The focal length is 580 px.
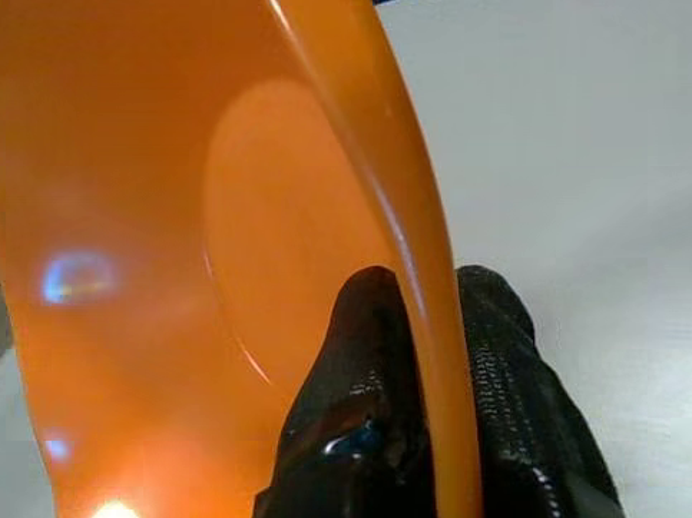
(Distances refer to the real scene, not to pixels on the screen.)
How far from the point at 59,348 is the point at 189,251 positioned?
0.058 metres

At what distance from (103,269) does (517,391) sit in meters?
0.149

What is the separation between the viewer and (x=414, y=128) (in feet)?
0.192

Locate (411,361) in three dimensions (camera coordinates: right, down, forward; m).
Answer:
(0.008, 0.012, 0.068)

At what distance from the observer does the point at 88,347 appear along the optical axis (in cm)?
18.9

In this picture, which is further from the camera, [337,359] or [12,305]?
[12,305]

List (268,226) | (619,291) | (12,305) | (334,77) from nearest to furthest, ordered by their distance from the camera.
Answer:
(334,77)
(268,226)
(12,305)
(619,291)

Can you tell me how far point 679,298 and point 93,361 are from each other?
0.781 ft

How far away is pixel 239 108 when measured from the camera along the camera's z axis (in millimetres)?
128

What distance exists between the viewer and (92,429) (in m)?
0.190

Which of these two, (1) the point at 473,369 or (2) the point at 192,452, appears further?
(2) the point at 192,452

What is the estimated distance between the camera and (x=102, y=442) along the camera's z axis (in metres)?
0.190

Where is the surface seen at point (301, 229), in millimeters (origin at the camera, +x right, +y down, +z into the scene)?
(-10, -7, 129)

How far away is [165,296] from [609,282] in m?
0.206

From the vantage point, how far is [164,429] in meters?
0.186

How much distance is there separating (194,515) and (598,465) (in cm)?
14.8

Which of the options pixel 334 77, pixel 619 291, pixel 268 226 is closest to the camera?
pixel 334 77

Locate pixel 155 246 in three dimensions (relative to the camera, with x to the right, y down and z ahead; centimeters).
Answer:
(-5.6, -0.4, 17.2)

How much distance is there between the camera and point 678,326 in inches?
9.72

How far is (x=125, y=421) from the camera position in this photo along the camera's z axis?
7.45 inches

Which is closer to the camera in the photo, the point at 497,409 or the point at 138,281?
the point at 497,409

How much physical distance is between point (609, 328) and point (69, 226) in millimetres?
225

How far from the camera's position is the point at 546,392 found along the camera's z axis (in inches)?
2.48
